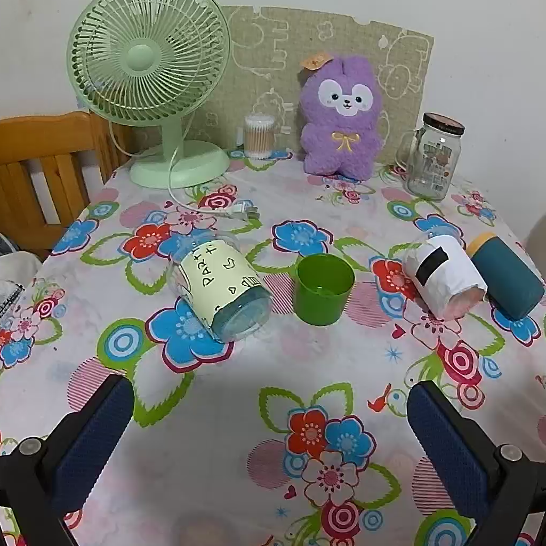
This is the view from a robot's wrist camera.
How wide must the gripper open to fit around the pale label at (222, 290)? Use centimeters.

5.9 centimeters

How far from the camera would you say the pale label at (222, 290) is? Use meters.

0.246 meters

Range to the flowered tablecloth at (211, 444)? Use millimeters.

218 millimeters

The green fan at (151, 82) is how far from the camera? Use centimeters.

33.3 centimeters

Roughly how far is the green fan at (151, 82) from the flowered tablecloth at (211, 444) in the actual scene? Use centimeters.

40.0 centimeters

